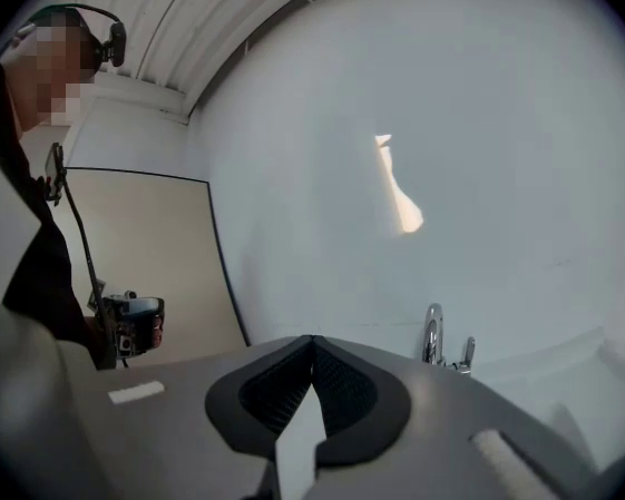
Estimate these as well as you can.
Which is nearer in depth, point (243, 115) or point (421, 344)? Point (421, 344).
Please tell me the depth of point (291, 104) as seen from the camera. 0.565 m.
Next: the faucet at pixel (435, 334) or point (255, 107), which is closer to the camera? The faucet at pixel (435, 334).
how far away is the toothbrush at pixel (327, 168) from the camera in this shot Toothbrush not visible.
